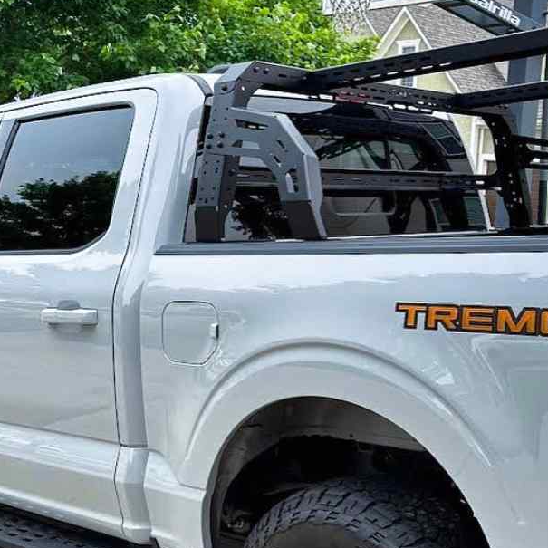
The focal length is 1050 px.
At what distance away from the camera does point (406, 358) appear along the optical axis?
2411 millimetres

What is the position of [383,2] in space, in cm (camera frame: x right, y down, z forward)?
(106, -261, 1007)

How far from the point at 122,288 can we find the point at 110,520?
0.74m

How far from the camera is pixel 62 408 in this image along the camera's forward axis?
11.4ft

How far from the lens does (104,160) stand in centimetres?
357

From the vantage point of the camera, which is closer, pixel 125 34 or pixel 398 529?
pixel 398 529

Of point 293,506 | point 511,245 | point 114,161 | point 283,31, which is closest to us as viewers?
point 511,245

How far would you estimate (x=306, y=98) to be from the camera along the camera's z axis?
3.70 meters

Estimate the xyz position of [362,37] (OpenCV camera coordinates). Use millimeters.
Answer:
(1915, -5061, 22502)

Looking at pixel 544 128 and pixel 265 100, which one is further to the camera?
pixel 544 128

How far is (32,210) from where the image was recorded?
381 centimetres

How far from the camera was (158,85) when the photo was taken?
11.4ft

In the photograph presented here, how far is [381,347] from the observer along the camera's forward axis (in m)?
2.46

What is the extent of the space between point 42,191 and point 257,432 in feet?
4.48

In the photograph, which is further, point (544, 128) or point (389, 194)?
point (544, 128)

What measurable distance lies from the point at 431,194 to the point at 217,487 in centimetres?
159

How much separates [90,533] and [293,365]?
1.28 m

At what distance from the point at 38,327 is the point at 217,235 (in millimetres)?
770

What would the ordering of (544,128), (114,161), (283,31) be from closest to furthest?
(114,161) → (544,128) → (283,31)

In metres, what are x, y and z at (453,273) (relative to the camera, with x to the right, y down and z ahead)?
(0.40, 0.00, 2.33)

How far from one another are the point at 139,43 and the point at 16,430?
21.7ft

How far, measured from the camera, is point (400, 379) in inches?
95.9

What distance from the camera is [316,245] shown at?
270 cm
